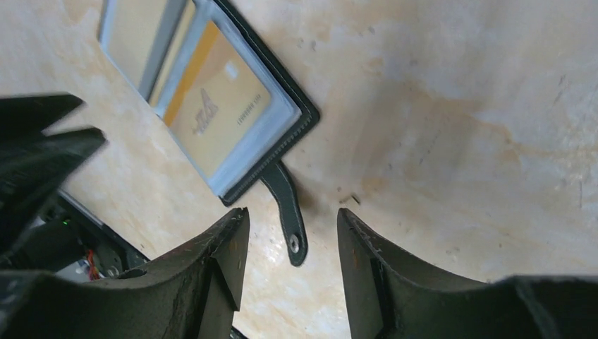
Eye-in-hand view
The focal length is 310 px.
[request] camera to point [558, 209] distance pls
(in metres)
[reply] 0.115 metres
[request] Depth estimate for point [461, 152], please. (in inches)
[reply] 4.9 inches
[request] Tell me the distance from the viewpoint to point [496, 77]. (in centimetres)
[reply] 10.9 centimetres
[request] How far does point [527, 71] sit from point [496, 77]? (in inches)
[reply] 0.4 inches
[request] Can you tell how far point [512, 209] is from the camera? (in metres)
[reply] 0.123 metres
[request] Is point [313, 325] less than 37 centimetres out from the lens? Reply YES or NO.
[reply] YES
